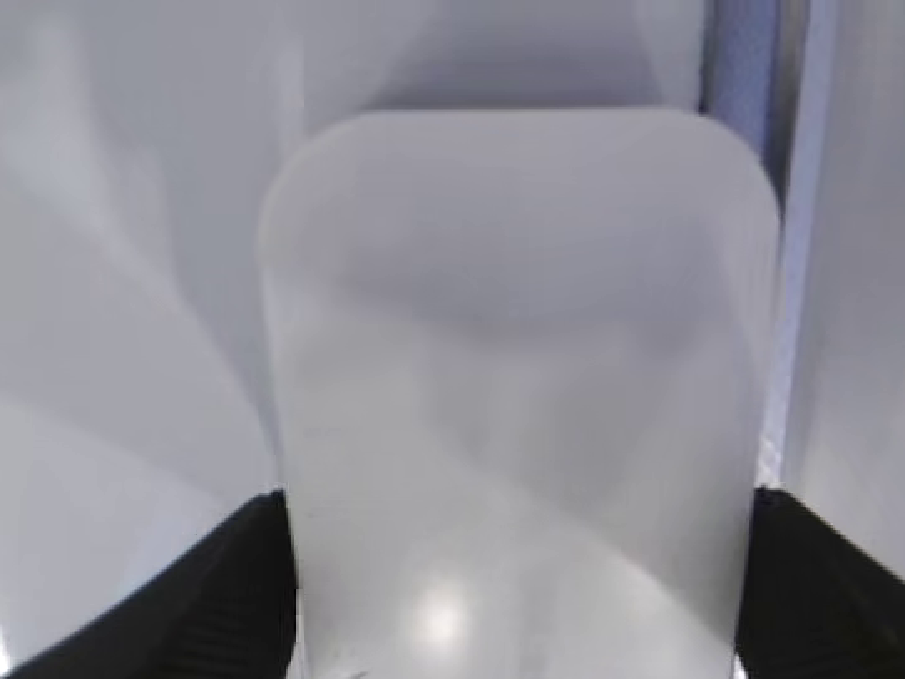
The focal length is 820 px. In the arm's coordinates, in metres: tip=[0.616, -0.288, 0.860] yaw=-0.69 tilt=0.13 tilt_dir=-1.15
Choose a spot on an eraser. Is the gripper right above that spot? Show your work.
Eraser: pixel (519, 370)
Going straight down, the gripper lands at: (514, 542)
Gap right in the image ≈ 0.000 m
Gap up in the image ≈ 0.030 m
Image right, in the arm's axes = (cos(yaw), sin(yaw)) = (cos(-0.69), sin(-0.69)) = (0.771, -0.637)
Image up, in the arm's axes = (-sin(yaw), cos(yaw)) = (0.637, 0.771)
Move = gap right · image right + gap up · image up = 0.000 · (0.771, -0.637) + 0.030 · (0.637, 0.771) = (0.019, 0.023) m
Goal = tip + move = (0.616, -0.288) + (0.019, 0.023) = (0.635, -0.265) m
Distance to move = √(0.019² + 0.023²) = 0.030 m
Lined up (within 0.02 m)? 0.030 ≥ 0.02, so no
